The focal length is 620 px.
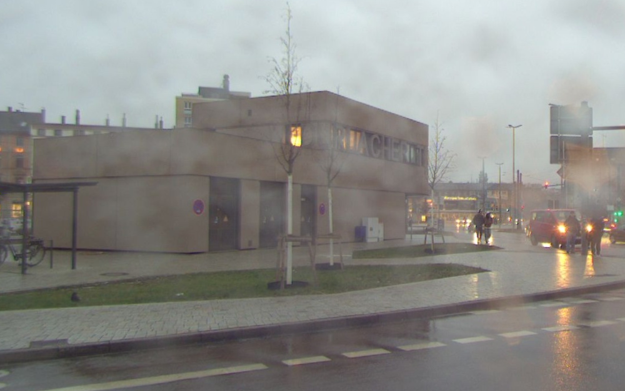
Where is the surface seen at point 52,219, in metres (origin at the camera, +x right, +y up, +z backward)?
(-10.70, -0.95, -28.14)

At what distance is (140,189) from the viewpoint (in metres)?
25.4

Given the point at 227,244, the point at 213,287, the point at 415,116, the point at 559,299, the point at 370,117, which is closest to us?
the point at 559,299

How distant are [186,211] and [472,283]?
14426 millimetres

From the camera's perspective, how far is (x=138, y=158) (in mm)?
25520

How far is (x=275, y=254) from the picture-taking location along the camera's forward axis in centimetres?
1399

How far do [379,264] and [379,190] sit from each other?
59.1 feet

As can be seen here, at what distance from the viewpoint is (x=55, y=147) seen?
2819cm

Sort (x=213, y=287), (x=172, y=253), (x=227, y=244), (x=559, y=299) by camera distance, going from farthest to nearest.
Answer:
(x=227, y=244) → (x=172, y=253) → (x=213, y=287) → (x=559, y=299)

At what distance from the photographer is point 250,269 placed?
61.9 feet

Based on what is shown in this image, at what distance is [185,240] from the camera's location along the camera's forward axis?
2407 centimetres

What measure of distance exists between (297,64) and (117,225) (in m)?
14.6

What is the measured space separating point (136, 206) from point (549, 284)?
716 inches

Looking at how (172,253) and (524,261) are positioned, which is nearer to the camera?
(524,261)

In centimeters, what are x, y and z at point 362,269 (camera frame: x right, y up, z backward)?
(140, -199, -1718)

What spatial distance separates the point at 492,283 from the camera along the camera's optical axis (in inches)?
457

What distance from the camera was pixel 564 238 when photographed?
83.0 ft

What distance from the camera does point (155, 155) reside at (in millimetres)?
24929

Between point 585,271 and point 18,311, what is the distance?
1137 cm

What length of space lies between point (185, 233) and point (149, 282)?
7756mm

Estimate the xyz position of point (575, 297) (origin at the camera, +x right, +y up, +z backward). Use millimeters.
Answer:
(4617, -1736, -10283)

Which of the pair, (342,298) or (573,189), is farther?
(573,189)

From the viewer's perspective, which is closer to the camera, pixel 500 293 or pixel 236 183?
pixel 500 293
